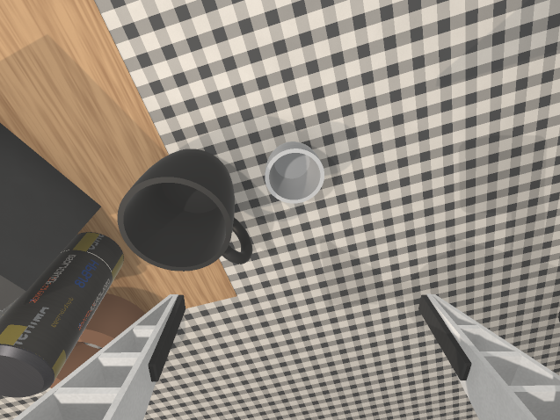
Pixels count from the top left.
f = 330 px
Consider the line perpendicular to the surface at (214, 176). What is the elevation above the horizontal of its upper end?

about 2 deg

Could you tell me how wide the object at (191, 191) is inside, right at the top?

about 7.1 centimetres

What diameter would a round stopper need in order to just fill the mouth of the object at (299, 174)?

about 4.0 centimetres

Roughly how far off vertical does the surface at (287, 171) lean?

about 89 deg

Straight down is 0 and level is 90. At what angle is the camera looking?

about 30 deg

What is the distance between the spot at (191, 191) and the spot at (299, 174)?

about 9.8 centimetres

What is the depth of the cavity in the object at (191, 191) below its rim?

about 7.1 centimetres

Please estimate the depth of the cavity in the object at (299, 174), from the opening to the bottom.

about 3.1 centimetres

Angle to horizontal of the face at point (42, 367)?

about 45 deg

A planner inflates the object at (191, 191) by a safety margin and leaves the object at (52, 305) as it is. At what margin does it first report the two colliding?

about 6.3 centimetres

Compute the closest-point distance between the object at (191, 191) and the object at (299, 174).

about 2.7 centimetres

